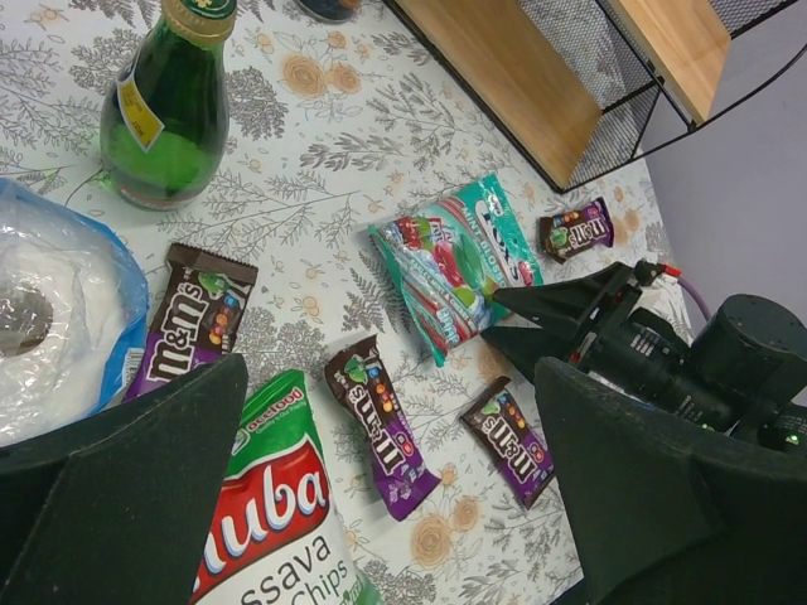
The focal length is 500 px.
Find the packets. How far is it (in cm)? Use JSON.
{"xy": [385, 422], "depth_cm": 39.4}
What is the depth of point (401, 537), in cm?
40.0
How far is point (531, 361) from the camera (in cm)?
45.8
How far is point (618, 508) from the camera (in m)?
0.096
